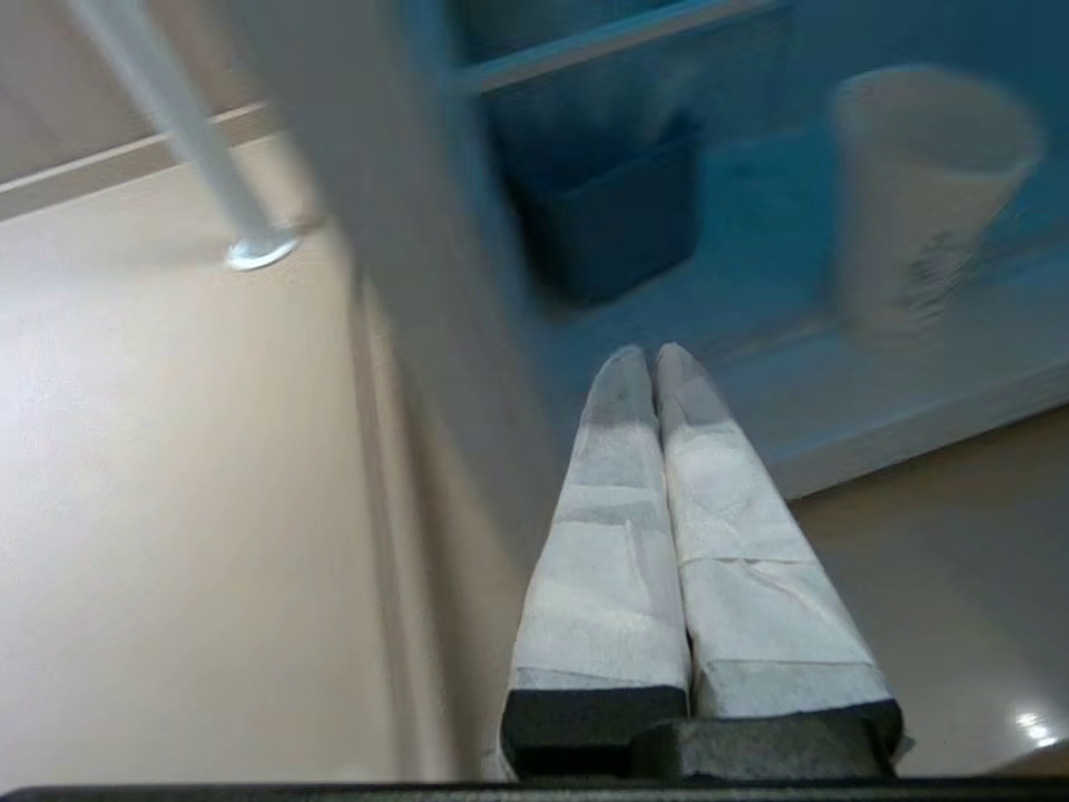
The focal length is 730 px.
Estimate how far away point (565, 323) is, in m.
0.39
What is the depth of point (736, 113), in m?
0.43
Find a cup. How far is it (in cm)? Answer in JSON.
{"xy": [923, 201], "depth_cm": 27.8}
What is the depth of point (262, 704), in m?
0.35
